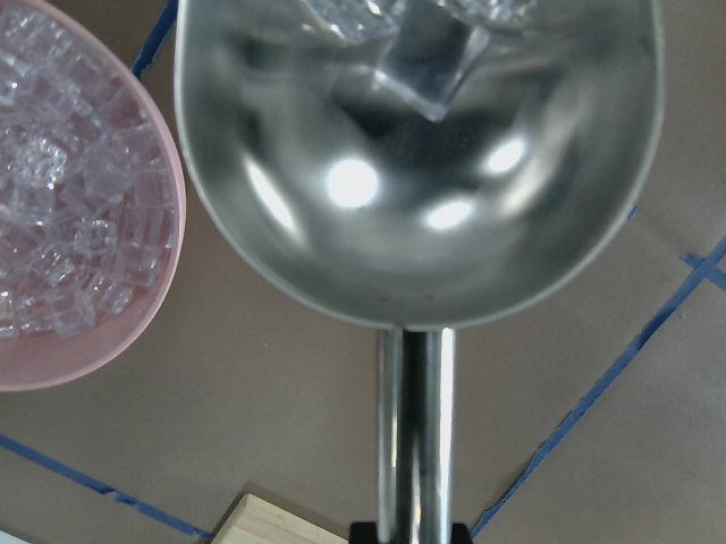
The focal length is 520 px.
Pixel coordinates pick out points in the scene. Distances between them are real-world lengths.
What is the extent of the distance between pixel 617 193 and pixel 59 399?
0.402 metres

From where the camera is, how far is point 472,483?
426mm

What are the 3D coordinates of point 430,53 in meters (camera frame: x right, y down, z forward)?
(0.018, -0.059, 0.143)

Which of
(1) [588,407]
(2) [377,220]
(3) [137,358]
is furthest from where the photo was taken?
(1) [588,407]

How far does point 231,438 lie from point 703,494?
395mm

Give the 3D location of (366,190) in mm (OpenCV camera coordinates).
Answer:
(1, -21, 140)

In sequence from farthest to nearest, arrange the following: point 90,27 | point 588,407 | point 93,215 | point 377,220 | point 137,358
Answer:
point 588,407 > point 137,358 > point 90,27 > point 93,215 > point 377,220

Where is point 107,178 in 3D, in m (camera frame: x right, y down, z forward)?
(-0.138, -0.050, 0.282)

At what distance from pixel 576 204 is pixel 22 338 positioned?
31.0cm

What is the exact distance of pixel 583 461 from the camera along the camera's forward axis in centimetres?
42.5

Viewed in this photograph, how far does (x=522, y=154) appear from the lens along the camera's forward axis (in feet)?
0.462

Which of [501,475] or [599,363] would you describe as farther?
[501,475]

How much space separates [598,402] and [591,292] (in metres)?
0.093

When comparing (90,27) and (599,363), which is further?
(599,363)

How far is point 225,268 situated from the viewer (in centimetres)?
36.2

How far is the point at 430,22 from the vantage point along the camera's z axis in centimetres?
14.1

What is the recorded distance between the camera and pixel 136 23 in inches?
12.38

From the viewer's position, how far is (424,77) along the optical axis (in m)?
0.145

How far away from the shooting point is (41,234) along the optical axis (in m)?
0.290

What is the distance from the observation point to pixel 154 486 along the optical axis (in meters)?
0.413

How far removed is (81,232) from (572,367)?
34.7 centimetres

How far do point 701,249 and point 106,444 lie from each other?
18.27 inches

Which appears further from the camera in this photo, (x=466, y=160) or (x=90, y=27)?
(x=90, y=27)
